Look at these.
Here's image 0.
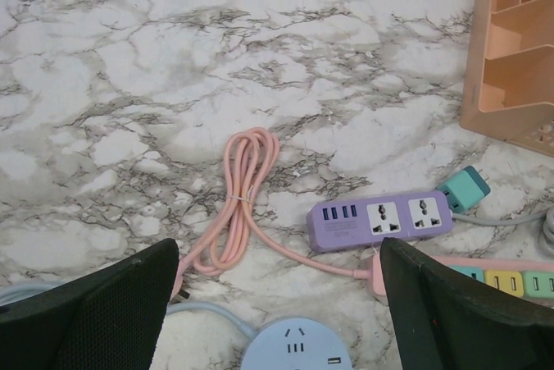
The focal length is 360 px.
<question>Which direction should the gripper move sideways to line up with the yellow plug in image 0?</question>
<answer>Right</answer>
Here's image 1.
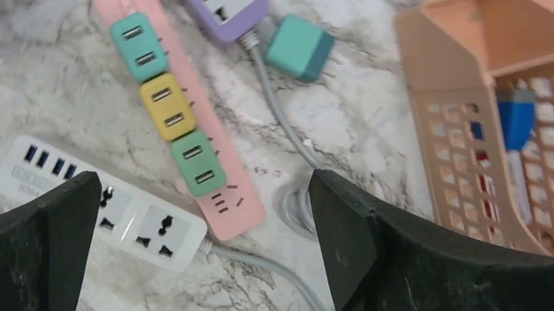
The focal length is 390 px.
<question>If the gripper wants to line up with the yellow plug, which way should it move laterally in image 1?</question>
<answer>Left</answer>
